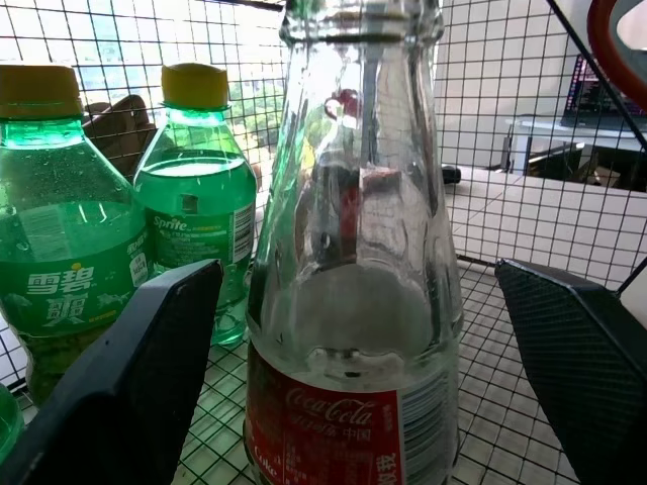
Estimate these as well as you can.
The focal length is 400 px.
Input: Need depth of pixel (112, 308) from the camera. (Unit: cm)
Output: 17
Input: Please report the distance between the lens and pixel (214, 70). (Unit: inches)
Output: 7
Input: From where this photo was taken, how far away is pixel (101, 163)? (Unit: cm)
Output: 17
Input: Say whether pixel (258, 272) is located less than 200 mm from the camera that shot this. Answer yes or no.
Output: yes
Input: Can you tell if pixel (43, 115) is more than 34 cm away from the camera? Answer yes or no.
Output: no
